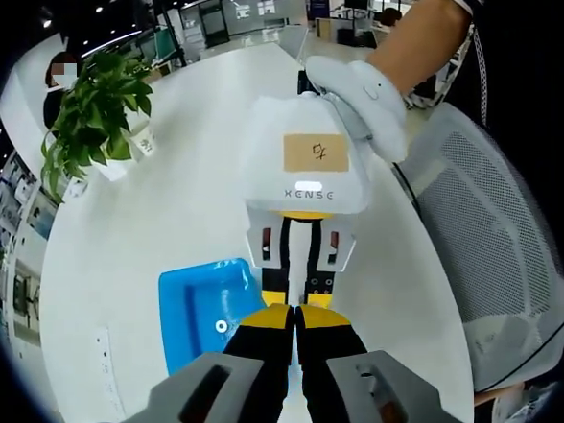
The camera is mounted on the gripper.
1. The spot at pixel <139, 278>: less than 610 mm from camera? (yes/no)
yes
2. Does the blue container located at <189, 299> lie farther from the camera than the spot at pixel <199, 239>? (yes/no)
no
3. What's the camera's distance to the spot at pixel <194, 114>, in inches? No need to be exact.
It's about 21 in away.
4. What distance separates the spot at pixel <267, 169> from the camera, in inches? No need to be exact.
It's roughly 3 in from the lens.
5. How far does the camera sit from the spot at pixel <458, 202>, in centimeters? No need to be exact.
Close to 23 cm.
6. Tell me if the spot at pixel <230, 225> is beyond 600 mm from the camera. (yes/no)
no
